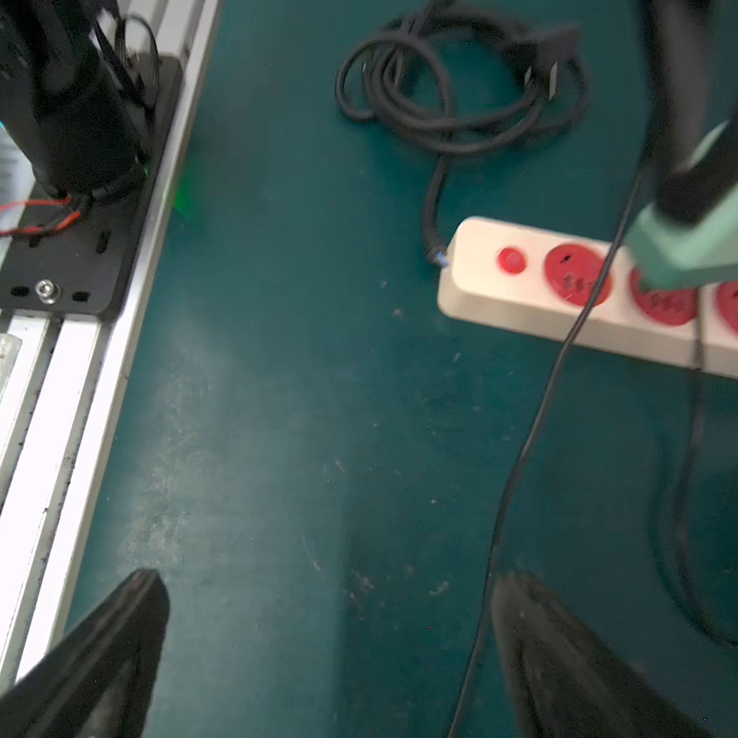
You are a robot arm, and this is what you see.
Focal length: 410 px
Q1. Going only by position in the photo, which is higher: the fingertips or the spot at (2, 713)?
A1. the fingertips

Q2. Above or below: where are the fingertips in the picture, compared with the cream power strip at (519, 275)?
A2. below

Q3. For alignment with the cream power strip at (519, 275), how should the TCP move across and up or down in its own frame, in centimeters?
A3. 10.3 to the right and 2.7 up

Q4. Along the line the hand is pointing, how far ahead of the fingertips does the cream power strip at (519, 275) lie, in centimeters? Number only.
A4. 16.0

